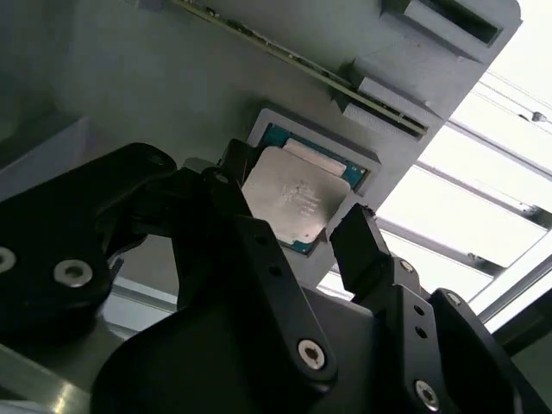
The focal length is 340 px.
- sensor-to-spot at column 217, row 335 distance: 2.6 in
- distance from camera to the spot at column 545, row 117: 6.0 in
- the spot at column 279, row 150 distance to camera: 5.6 in
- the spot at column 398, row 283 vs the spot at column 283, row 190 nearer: the spot at column 398, row 283
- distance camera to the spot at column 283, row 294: 2.9 in
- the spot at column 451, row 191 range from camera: 6.8 in
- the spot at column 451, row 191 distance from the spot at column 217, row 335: 5.9 in
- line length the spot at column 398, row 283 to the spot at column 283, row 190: 2.6 in
